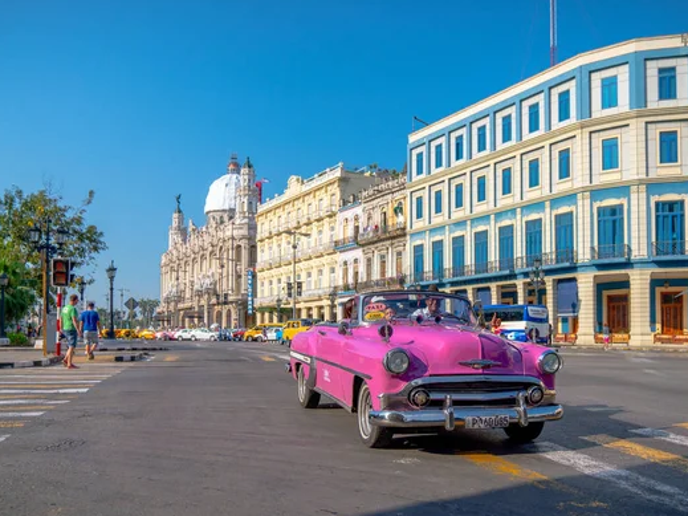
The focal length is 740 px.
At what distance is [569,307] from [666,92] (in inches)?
520

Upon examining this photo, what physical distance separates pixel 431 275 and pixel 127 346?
25104 mm

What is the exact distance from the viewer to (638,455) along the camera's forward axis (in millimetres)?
7068

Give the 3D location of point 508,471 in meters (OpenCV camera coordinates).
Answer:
(1.41, 1.83, 6.32)

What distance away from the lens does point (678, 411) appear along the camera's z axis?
34.6 feet

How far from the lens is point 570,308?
43.9m

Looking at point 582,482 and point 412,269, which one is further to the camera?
point 412,269

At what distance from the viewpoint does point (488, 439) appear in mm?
7964

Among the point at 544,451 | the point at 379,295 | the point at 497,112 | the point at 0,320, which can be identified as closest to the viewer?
the point at 544,451

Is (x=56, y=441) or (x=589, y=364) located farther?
(x=589, y=364)

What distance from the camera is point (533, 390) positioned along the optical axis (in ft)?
22.8

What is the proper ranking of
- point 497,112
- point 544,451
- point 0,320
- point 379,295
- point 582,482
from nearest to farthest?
1. point 582,482
2. point 544,451
3. point 379,295
4. point 0,320
5. point 497,112

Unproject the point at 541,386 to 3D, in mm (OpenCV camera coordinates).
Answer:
(1877, 1222, 7003)

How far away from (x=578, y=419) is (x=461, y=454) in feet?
9.94

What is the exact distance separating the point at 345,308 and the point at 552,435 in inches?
118

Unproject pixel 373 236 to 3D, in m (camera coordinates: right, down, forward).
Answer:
(2.51, -1.83, 63.34)

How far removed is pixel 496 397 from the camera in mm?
6768

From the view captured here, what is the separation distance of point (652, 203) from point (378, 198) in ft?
90.3

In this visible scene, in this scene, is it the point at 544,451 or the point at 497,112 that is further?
the point at 497,112

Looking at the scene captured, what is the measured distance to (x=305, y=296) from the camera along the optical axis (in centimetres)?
7784

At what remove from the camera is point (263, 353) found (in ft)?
101

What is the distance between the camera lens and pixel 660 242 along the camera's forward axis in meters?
39.9

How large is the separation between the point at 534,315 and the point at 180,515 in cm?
3666
